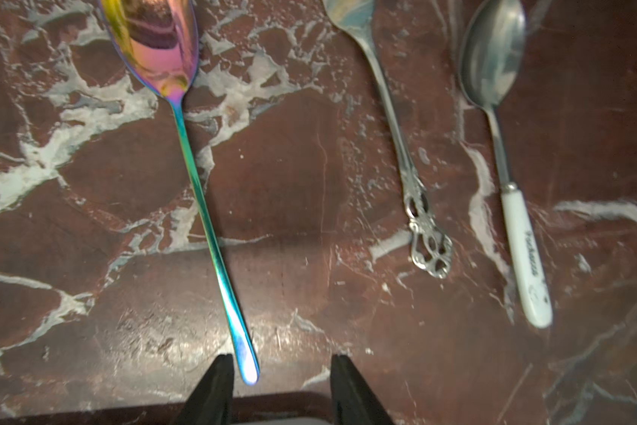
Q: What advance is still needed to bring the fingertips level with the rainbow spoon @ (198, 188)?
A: ~6.5 centimeters.
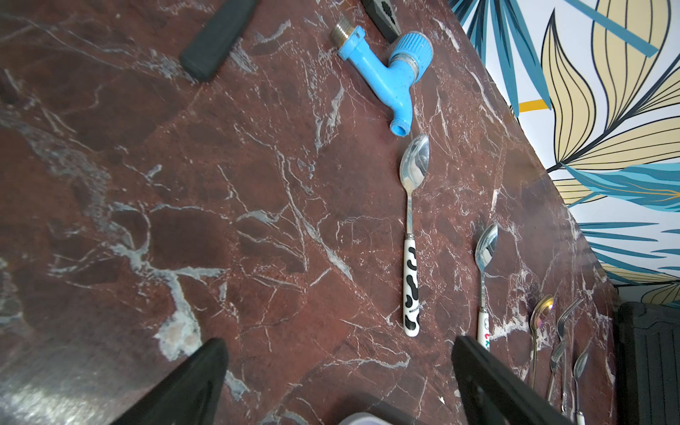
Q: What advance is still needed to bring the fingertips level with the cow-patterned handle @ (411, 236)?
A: ~13.7 centimeters.
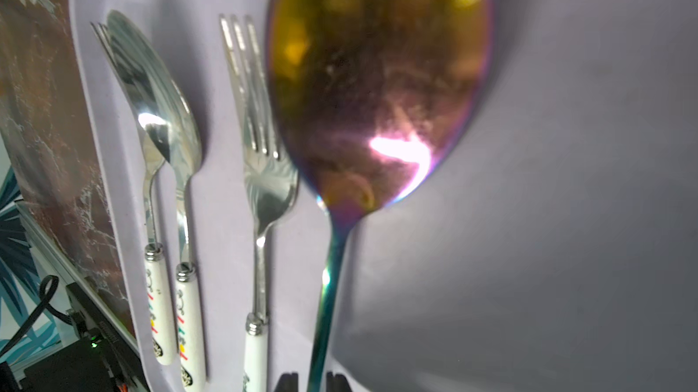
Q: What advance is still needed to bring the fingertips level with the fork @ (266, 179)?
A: ~2.7 centimeters.
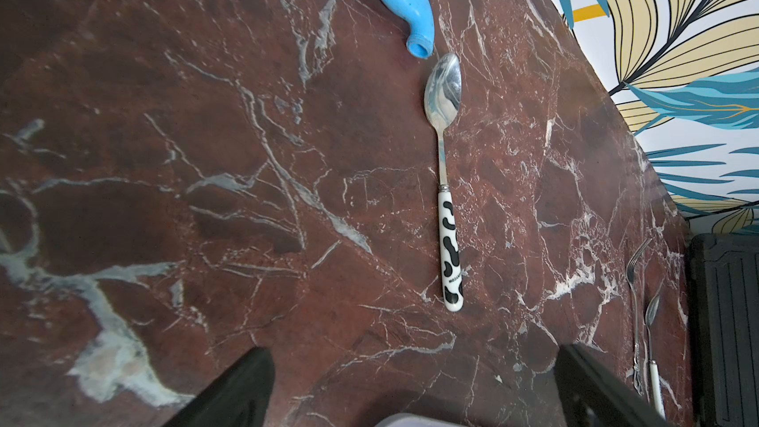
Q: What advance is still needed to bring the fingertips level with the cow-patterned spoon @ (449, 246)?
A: ~11.6 centimeters.
